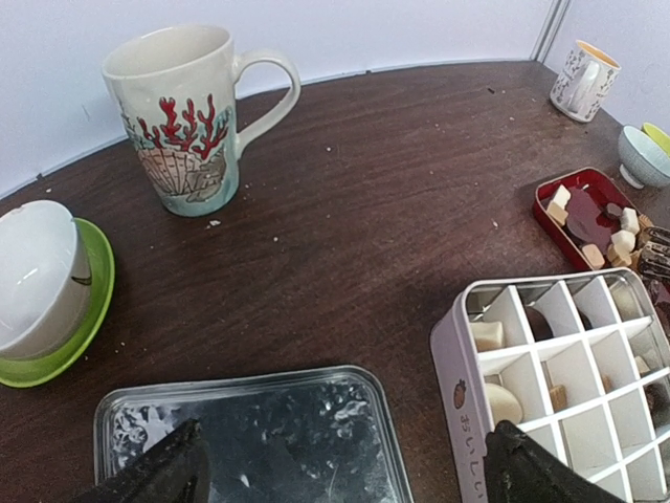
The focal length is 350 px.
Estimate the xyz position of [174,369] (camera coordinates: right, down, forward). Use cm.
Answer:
(-11.3, 7.1, 20.9)

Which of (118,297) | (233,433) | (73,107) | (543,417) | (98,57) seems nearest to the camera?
(543,417)

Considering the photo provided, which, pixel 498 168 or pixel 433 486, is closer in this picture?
pixel 433 486

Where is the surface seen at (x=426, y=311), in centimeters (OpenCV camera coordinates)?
(6.1, 3.7, 25.2)

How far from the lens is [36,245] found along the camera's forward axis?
19.9cm

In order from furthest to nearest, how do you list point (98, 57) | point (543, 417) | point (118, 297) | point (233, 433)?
point (98, 57), point (118, 297), point (233, 433), point (543, 417)

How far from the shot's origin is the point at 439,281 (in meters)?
0.268

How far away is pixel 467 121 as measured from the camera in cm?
40.7

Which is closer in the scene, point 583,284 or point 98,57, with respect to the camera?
point 583,284

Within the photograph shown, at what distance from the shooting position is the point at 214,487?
0.559ft

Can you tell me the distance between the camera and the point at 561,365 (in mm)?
212

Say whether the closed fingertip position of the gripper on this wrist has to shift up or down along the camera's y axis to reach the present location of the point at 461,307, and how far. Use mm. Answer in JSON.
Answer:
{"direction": "up", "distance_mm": 27}

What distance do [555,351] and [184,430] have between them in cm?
22.3

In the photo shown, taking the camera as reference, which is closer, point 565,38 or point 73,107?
point 73,107

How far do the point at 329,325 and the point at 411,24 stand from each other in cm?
47.3

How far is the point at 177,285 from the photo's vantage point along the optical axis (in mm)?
243

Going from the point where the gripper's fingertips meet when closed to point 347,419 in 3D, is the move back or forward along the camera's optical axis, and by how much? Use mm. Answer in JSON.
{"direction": "forward", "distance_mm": 109}

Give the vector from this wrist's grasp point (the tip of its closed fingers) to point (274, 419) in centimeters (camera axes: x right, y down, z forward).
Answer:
(-4.3, 4.3, 10.5)

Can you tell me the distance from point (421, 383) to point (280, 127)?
0.291m

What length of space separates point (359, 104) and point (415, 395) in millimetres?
334

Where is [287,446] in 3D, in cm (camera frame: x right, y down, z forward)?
(-3.4, 11.1, 19.0)

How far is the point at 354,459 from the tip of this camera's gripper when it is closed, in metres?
0.116

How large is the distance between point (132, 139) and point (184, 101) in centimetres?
5.9

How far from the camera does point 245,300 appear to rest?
9.57 inches

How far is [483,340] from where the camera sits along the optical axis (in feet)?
0.673

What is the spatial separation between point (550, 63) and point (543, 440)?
836 millimetres

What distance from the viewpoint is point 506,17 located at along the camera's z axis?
0.517 meters
